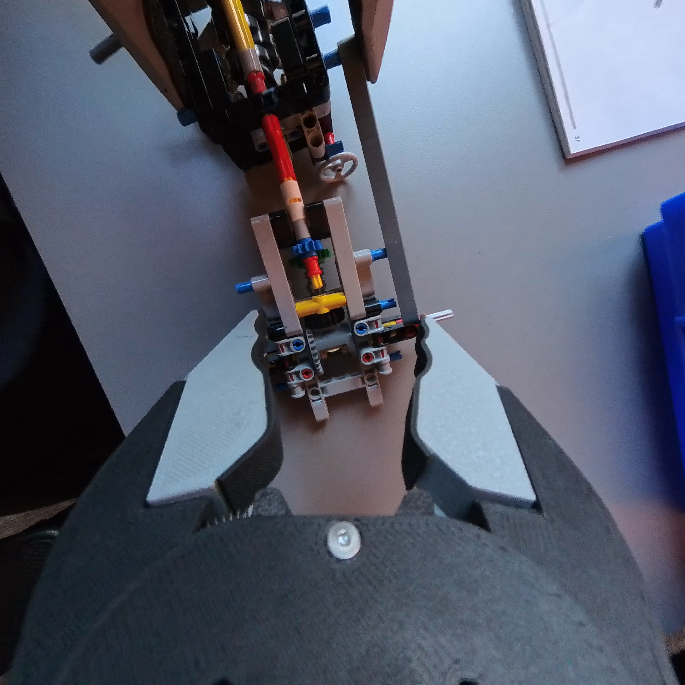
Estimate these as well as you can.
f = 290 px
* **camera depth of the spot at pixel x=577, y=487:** 0.06 m
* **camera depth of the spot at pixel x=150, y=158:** 0.16 m
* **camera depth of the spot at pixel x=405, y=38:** 0.17 m
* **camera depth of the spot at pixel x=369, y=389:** 0.16 m
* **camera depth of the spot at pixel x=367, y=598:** 0.04 m
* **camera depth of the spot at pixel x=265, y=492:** 0.06 m
